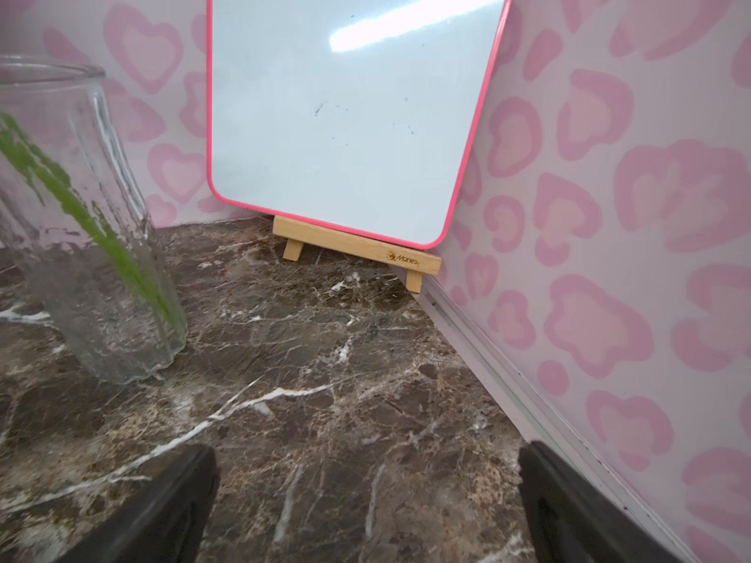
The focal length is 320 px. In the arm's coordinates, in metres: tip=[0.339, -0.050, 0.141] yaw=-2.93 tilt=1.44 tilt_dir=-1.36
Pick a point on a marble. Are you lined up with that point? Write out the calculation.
Marble: pixel (364, 440)
Going straight down, the gripper lands: below the picture
Gap right in the picture ≈ 0.006 m
Gap up in the picture ≈ 0.082 m
Picture right, in the arm's axes = (cos(yaw), sin(yaw)) = (cos(-2.93), sin(-2.93)) = (-0.978, -0.210)
Picture up, in the arm's axes = (-sin(yaw), cos(yaw)) = (0.210, -0.978)
Move = gap right × picture right + gap up × picture up = 0.006 × (-0.978, -0.210) + 0.082 × (0.210, -0.978) = (0.011, -0.081) m
Target = tip + move = (0.339, -0.050) + (0.011, -0.081) = (0.350, -0.131) m
Length of the move = √(0.011² + (-0.081)²) = 0.082 m
Lined up (within 0.02 m)? 0.082 ≥ 0.02, so no
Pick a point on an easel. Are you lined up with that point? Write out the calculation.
Easel: pixel (301, 233)
Going straight down, the gripper lands: below the picture
Gap right in the picture ≈ -0.069 m
Gap up in the picture ≈ 0.270 m
Picture right, in the arm's axes = (cos(yaw), sin(yaw)) = (cos(-2.93), sin(-2.93)) = (-0.978, -0.210)
Picture up, in the arm's axes = (-sin(yaw), cos(yaw)) = (0.210, -0.978)
Move = gap right × picture right + gap up × picture up = -0.069 × (-0.978, -0.210) + 0.270 × (0.210, -0.978) = (0.124, -0.250) m
Target = tip + move = (0.339, -0.050) + (0.124, -0.250) = (0.463, -0.300) m
Length of the move = √(0.124² + (-0.250)²) = 0.279 m
Lined up (within 0.02 m)? 0.279 ≥ 0.02, so no
